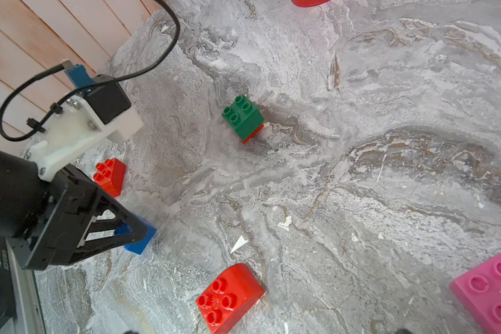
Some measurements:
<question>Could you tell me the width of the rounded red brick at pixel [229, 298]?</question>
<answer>3.7 centimeters</answer>
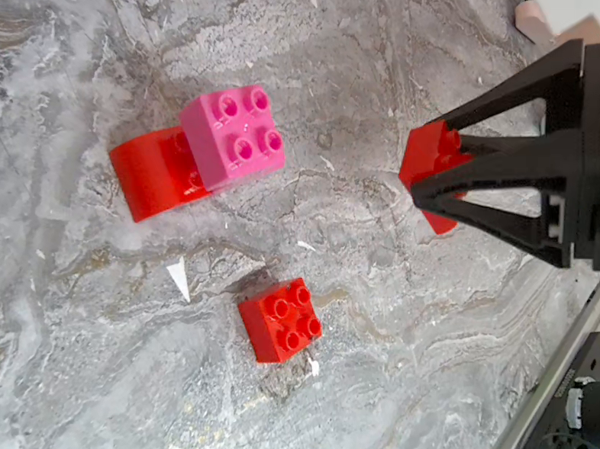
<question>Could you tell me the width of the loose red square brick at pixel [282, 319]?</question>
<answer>3.6 centimeters</answer>
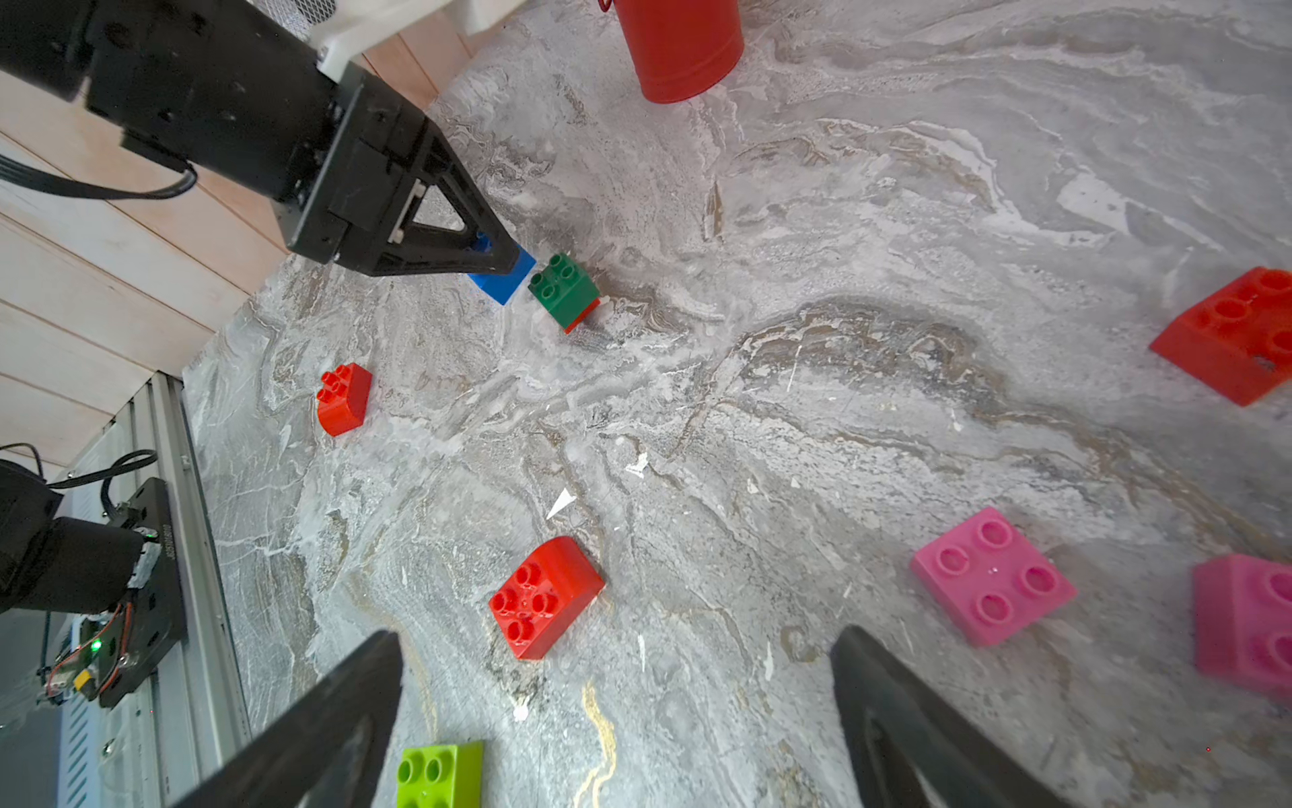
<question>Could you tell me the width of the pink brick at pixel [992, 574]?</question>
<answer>3.5 centimeters</answer>
